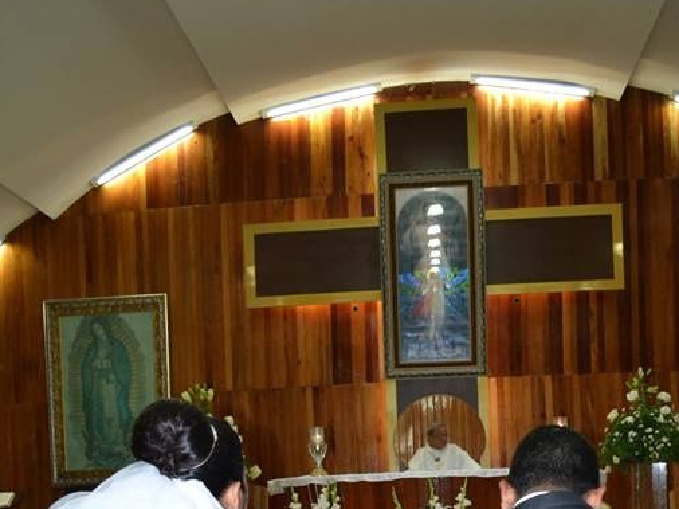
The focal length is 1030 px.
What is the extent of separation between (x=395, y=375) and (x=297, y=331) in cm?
96

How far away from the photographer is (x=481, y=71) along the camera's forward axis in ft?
28.7

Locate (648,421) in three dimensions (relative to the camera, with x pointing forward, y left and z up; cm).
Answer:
(685, -205, -111)

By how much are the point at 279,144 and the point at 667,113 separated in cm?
339

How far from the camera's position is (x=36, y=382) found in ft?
30.5

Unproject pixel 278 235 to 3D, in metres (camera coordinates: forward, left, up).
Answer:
(8.97, 0.53, 0.16)

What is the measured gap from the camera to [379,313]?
8993 mm

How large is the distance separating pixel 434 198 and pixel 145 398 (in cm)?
309

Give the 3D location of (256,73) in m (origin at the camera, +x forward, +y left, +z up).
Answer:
(7.85, 0.63, 1.39)

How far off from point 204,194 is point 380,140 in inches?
65.6

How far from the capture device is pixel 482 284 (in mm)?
8725

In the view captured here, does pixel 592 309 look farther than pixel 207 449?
Yes

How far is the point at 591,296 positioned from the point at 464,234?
3.97 feet

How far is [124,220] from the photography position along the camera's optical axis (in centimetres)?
928

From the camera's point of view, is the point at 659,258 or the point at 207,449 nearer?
the point at 207,449

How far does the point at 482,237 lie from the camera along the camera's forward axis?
28.6ft

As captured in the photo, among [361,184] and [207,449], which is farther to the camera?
[361,184]

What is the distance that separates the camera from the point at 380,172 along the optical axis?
349 inches

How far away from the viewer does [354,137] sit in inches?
361

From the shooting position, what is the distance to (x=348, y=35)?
7.40 m

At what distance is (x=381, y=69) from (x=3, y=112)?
3085 mm
